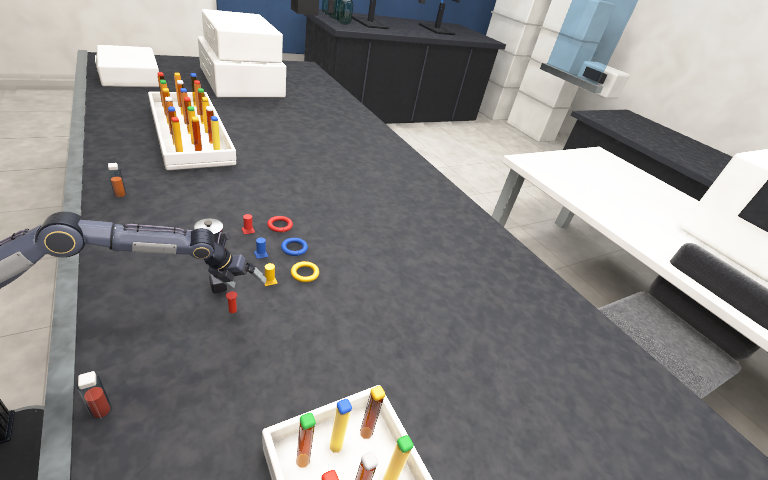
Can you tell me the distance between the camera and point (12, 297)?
7.518ft

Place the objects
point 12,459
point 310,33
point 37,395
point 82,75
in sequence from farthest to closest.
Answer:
point 310,33 > point 82,75 > point 37,395 > point 12,459

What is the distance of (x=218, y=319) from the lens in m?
1.358

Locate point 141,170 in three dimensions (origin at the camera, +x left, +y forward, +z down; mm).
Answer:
(1188, 1976, -341)

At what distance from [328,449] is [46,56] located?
540.1 cm

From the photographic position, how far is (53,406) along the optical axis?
104.2cm

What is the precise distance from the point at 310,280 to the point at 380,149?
4.414 feet

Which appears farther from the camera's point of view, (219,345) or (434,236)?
(434,236)

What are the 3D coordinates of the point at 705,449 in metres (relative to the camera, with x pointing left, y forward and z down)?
(-1.026, 1.288, 0.669)

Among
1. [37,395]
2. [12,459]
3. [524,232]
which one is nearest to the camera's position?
[12,459]

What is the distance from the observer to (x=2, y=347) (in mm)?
2051

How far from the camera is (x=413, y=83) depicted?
16.971 feet

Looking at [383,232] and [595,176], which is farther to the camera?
[595,176]

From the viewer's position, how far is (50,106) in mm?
4148

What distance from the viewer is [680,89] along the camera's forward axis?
4.856 metres

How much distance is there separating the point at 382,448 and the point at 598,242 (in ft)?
11.627

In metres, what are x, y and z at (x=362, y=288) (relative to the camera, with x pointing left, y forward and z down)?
(0.085, 1.594, 0.192)

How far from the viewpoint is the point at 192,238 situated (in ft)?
3.685

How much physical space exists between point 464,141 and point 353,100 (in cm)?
245.6

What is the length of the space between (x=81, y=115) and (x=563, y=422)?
2.809m

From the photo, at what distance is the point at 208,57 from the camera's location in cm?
285.2

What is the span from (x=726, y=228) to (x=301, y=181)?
98.94 inches

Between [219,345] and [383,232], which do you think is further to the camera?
[383,232]
